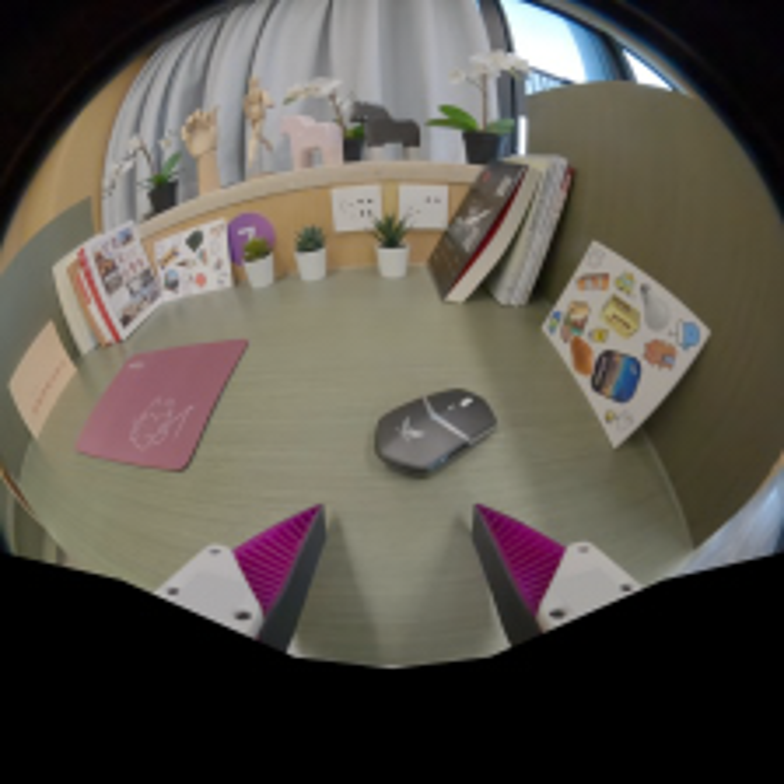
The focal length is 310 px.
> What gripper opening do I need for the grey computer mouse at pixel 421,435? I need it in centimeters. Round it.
Around 5 centimeters.
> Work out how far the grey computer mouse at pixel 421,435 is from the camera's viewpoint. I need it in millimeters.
Around 219 millimeters.
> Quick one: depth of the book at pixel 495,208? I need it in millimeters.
Around 352 millimeters.
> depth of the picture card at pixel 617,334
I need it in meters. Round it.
Around 0.25 meters.
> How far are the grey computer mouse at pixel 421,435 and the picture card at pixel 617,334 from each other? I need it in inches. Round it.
Around 9 inches.
